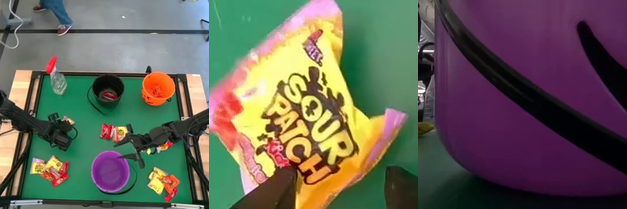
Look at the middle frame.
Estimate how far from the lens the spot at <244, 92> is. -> about 4.5 in
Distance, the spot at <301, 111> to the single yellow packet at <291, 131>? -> about 0.3 in
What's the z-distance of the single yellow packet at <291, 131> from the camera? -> about 4.2 in
